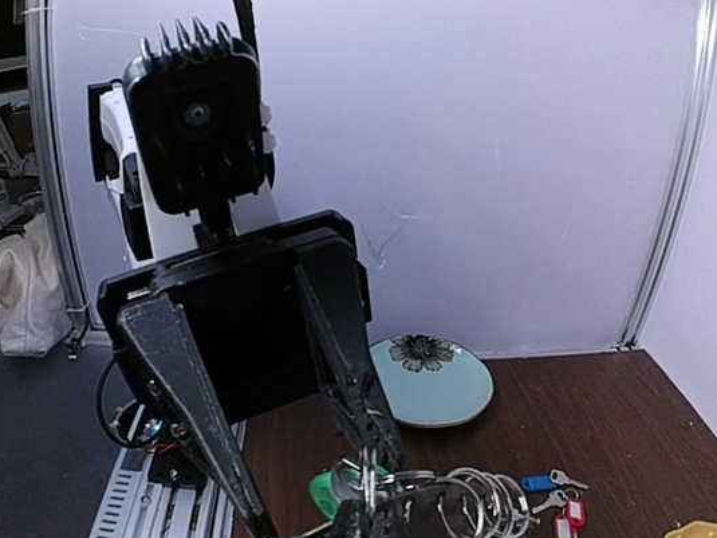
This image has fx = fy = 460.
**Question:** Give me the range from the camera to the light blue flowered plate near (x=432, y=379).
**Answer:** 0.646 m.

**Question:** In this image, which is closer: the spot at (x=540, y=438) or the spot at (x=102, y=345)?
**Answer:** The spot at (x=540, y=438).

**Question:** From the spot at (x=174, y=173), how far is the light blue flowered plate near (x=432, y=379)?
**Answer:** 0.577 m.

